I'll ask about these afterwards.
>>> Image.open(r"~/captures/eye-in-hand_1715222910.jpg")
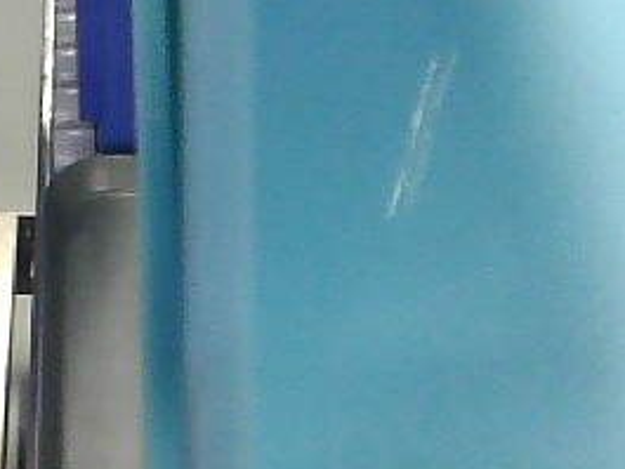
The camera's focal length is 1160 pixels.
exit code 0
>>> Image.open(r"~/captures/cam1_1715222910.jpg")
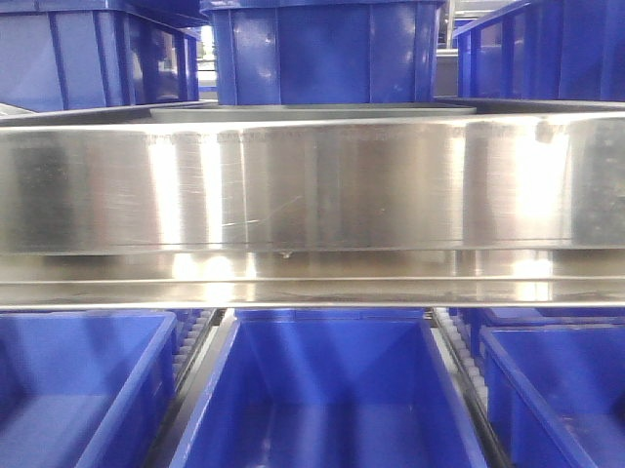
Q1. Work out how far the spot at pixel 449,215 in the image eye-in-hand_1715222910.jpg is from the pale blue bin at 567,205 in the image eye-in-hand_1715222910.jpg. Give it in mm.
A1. Roughly 22 millimeters.

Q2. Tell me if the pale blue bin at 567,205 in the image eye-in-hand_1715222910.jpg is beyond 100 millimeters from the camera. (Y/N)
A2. Y

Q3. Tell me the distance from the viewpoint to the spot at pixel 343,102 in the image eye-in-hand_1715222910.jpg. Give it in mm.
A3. It's roughly 217 millimeters from the lens.

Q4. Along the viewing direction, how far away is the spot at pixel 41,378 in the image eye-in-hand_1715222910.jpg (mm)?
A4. Roughly 473 millimeters from the viewpoint.

